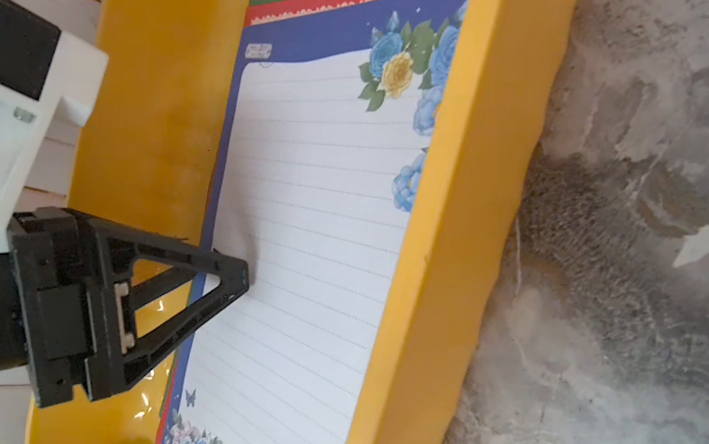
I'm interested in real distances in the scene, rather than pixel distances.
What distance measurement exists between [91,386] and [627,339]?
0.182 meters

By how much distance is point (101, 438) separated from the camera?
1.001 feet

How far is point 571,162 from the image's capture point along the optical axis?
0.173 meters

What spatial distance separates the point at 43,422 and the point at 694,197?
32.9 cm

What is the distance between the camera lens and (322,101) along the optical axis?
0.830 feet

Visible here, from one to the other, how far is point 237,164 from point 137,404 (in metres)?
0.159

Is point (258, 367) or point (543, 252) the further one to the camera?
point (258, 367)

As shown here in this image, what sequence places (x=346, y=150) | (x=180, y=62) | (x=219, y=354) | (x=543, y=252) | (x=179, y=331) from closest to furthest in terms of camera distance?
(x=543, y=252) < (x=179, y=331) < (x=346, y=150) < (x=219, y=354) < (x=180, y=62)

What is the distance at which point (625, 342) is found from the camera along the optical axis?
0.152 meters

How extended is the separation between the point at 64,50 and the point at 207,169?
109 mm

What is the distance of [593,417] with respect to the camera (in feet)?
0.504

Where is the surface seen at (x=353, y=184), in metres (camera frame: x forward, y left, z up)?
(0.230, 0.002, 0.014)

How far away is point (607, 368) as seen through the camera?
15.4 cm

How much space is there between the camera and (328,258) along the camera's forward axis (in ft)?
0.760

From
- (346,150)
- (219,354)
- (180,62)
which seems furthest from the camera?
(180,62)

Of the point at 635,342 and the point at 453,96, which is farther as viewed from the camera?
the point at 635,342

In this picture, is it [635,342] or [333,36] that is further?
[333,36]

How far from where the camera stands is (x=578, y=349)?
0.526ft

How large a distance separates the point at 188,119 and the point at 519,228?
210 millimetres

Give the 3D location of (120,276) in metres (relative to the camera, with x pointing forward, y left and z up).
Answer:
(0.196, 0.091, -0.020)

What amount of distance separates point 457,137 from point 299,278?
0.140 m

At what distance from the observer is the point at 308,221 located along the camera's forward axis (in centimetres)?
24.5

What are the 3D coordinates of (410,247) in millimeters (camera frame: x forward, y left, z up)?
(119, -12, -6)
